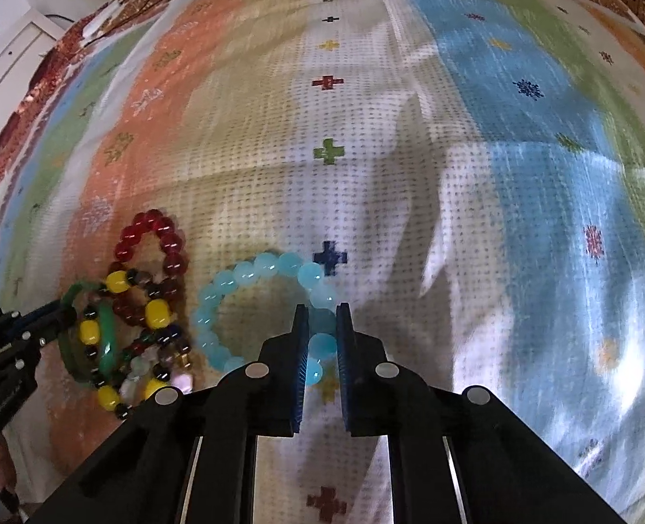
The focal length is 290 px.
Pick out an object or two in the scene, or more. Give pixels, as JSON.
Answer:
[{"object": "light-blue bead bracelet", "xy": [251, 275]}, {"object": "white cabinet", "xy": [3, 76]}]

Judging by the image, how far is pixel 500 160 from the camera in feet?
0.40

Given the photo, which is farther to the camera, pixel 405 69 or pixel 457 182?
pixel 405 69

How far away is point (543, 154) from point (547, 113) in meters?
0.04

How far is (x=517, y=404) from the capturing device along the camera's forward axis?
9.4cm

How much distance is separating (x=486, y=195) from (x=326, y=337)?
0.318 feet

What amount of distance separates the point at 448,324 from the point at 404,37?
0.692 feet

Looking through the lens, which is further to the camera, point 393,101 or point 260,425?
point 393,101

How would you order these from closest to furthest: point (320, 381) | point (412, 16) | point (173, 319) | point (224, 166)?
point (320, 381) < point (173, 319) < point (224, 166) < point (412, 16)

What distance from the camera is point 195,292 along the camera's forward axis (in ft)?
0.46

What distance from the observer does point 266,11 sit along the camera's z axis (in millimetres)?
229

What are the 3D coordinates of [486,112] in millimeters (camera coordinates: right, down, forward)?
(96, -86, 135)

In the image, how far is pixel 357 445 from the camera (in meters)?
0.10

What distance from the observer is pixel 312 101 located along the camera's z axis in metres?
0.16

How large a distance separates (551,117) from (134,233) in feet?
0.91

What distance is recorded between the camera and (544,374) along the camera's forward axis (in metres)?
0.10

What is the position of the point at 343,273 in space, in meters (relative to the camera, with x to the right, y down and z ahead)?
(0.009, 0.005, 0.127)

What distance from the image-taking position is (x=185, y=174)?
166 millimetres
